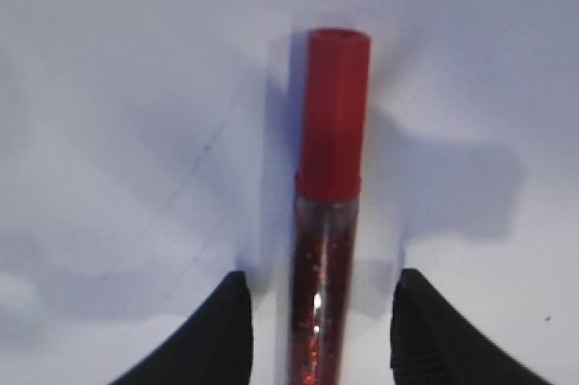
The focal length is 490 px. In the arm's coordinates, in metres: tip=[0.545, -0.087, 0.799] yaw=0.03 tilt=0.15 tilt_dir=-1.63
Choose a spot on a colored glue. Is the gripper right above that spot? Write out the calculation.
Colored glue: at (327, 211)
Going straight down, the gripper lands at: (319, 284)
Offset right in the picture ≈ 0.002 m
Offset up in the picture ≈ 0.026 m
Picture right, in the arm's axes = (cos(yaw), sin(yaw)) = (cos(0.03), sin(0.03)) = (1.000, 0.030)
Picture up, in the arm's axes = (-sin(yaw), cos(yaw)) = (-0.030, 1.000)
Move = offset right × picture right + offset up × picture up = 0.002 × (1.000, 0.030) + 0.026 × (-0.030, 1.000) = (0.001, 0.026) m
New position = tip + move = (0.545, -0.087) + (0.001, 0.026) = (0.546, -0.061) m
Length of the move = √(0.001² + 0.026²) = 0.026 m
Lined up (within 0.02 m)? 0.026 ≥ 0.02, so no
